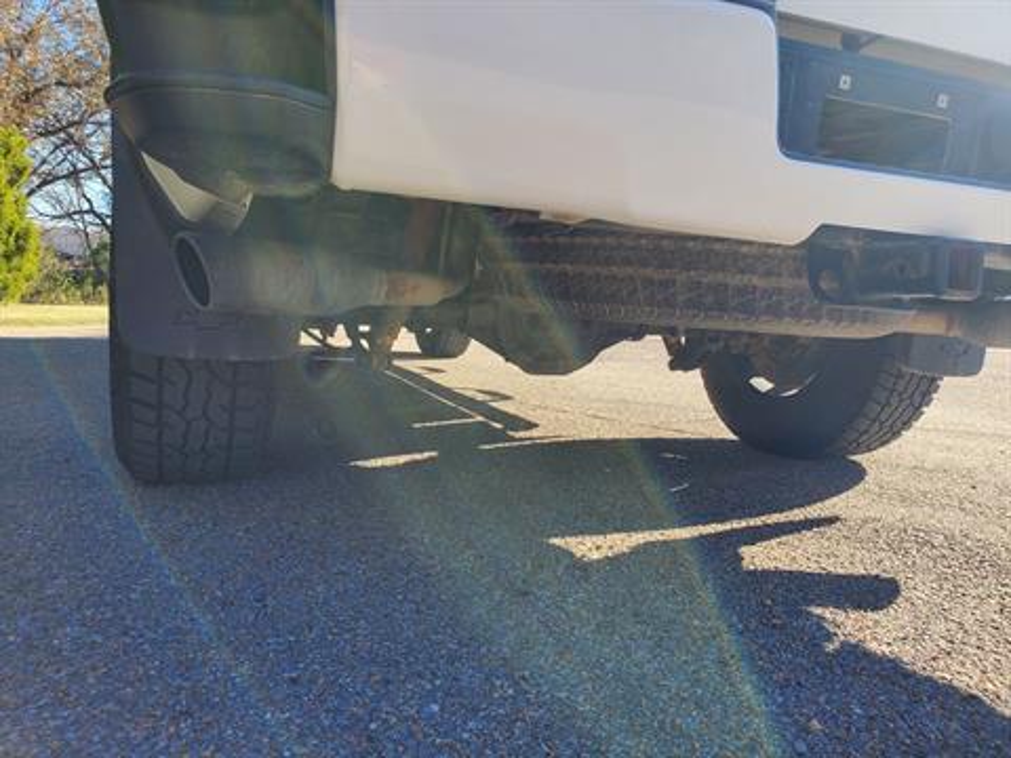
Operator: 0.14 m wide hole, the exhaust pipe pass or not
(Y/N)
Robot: Y.
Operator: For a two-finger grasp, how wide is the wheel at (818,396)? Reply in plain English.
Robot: Just about 0.27 m.
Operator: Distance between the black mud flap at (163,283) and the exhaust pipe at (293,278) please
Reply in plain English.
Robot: About 0.36 m apart.
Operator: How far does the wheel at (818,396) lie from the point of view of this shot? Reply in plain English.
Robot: The camera is 2.48 m from the wheel at (818,396).
